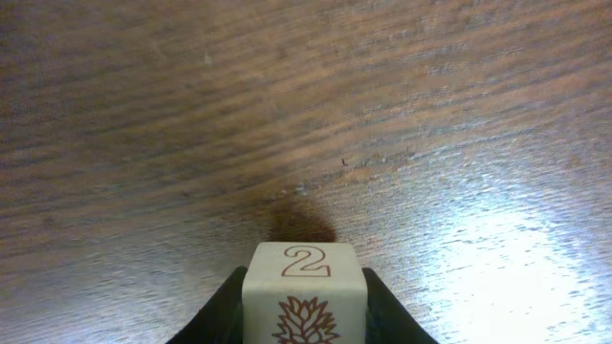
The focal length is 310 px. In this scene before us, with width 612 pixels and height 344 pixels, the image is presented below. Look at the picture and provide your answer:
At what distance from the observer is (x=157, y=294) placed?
0.110 meters

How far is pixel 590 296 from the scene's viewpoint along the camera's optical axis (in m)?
0.113

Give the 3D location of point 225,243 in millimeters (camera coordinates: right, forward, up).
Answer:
(-27, 107, -25)

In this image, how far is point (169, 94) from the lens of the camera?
98 mm

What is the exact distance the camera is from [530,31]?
9.8 centimetres

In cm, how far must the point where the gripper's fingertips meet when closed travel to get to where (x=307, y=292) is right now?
2.3

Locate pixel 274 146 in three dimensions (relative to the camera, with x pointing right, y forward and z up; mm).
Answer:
(-9, 102, 8)

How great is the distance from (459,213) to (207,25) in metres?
0.103

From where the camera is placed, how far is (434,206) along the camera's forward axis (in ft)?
0.349

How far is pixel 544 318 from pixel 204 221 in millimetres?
129

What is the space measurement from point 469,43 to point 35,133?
143mm

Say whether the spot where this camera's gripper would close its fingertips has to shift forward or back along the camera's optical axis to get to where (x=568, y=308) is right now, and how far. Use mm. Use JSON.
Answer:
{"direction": "forward", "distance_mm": 19}

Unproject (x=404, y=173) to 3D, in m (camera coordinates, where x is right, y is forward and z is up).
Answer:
(0.034, 0.104, -0.001)

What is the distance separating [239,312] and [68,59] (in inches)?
3.66

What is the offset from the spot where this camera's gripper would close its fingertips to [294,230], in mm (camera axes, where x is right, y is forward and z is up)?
(-3, 12, 14)

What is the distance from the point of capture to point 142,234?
106 mm

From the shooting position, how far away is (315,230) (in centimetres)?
10.7

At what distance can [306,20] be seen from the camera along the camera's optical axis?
9.6cm

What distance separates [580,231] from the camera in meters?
0.109

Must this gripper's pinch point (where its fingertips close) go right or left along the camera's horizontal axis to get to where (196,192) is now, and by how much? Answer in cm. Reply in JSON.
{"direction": "left", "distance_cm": 3.6}

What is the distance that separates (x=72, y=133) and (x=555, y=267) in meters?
0.173

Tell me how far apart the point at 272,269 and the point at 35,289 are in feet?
0.304
